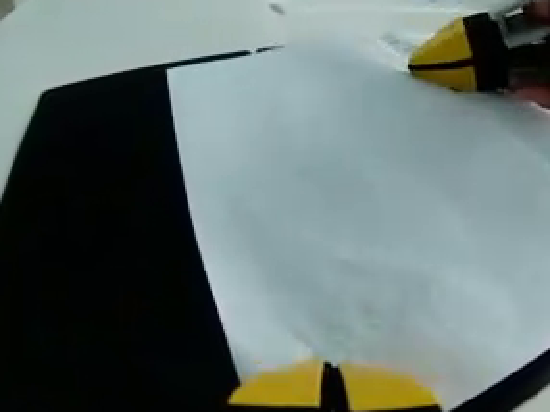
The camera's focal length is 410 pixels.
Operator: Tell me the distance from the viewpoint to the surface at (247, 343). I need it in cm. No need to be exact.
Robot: 13
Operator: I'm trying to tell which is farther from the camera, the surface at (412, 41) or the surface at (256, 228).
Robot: surface at (412, 41)
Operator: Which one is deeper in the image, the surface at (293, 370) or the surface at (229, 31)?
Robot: surface at (229, 31)
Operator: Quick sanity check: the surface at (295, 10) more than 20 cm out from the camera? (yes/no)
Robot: Yes
